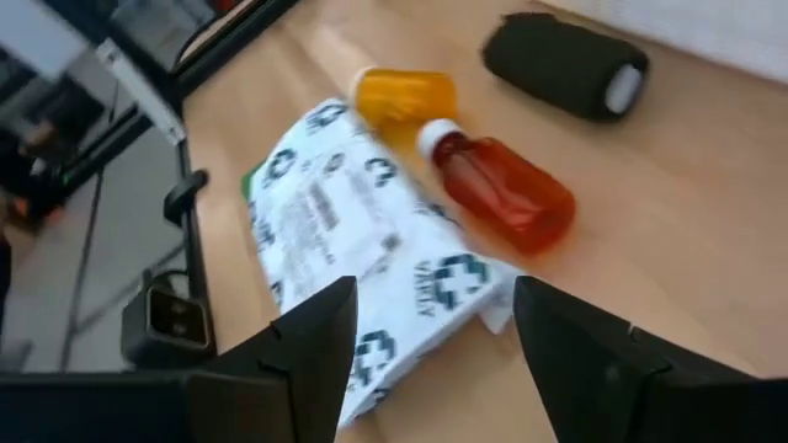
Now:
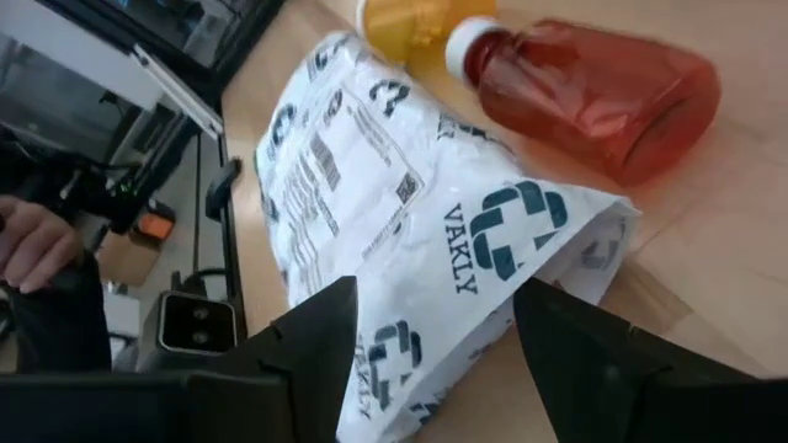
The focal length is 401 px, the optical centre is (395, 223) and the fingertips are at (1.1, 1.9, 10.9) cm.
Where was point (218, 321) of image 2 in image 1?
[191, 316]
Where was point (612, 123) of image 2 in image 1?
[521, 217]
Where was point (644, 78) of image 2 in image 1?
[542, 192]
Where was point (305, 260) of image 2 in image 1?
[303, 278]
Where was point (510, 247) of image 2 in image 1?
[455, 292]
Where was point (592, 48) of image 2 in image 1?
[516, 167]
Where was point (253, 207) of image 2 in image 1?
[223, 220]
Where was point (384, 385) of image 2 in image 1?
[366, 370]
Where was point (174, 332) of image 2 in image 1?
[157, 322]
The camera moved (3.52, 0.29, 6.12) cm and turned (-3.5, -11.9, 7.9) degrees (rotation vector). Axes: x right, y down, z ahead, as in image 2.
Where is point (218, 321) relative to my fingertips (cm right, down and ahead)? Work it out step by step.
Same point in image 1: (191, 316)
Lens distortion: small
Without the rotation = (191, 316) rotated by (3.5, 11.9, -7.9) degrees = (300, 304)
Shift in x = 300 - 218 = 82 px
Pixels from centre = 300 - 395 = -95 px
Depth = (focal length * move right - pixels from centre * move ahead) / shift = (401 * 3.52 - (-95) * 6.12) / 82 = (1411.52 - (-581.4)) / 82 = 1992.92 / 82 = 24.3 cm
Right of the camera = (x - centre x) * depth / focal length = (218 - 395) * 24.3 / 401 = -10.7 cm
Down from the camera = (y - centre y) * depth / focal length = (321 - 223) * 24.3 / 401 = 5.9 cm
From the fingertips = (right, down, depth) - fingertips = (-10.7, 5.9, 24.3) - (1.1, 1.9, 10.9) = (-11.8, 4.0, 13.4) cm
Is that point where the fingertips would close? no
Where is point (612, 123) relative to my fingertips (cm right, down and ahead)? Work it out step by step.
Same point in image 1: (521, 217)
Lens distortion: small
Without the rotation = (521, 217) rotated by (3.5, 11.9, -7.9) degrees = (617, 166)
Shift in y = 166 - 123 = 43 px
Pixels from centre = 166 - 223 = -57 px
Depth = (focal length * move down - pixels from centre * move ahead) / shift = (401 * 0.29 - (-57) * 6.12) / 43 = (116.29 - (-348.84)) / 43 = 465.13 / 43 = 10.8 cm
Right of the camera = (x - centre x) * depth / focal length = (612 - 395) * 10.8 / 401 = 5.8 cm
Down from the camera = (y - centre y) * depth / focal length = (123 - 223) * 10.8 / 401 = -2.7 cm
From the fingertips = (right, down, depth) - fingertips = (5.8, -2.7, 10.8) - (1.1, 1.9, 10.9) = (4.7, -4.6, -0.1) cm
Is that point where the fingertips would close? no
